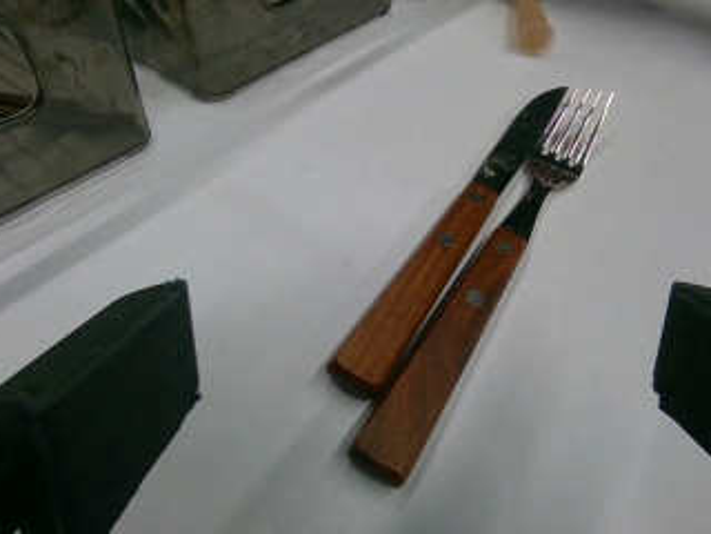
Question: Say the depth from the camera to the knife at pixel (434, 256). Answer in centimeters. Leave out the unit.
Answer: 16.1

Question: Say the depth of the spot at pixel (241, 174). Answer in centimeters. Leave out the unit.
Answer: 19.2

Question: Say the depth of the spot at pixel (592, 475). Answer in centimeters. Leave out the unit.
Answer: 12.9

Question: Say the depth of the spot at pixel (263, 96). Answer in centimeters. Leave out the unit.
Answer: 22.6

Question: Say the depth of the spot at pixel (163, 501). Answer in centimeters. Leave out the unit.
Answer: 11.8

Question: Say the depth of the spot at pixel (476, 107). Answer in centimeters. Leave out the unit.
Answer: 23.9

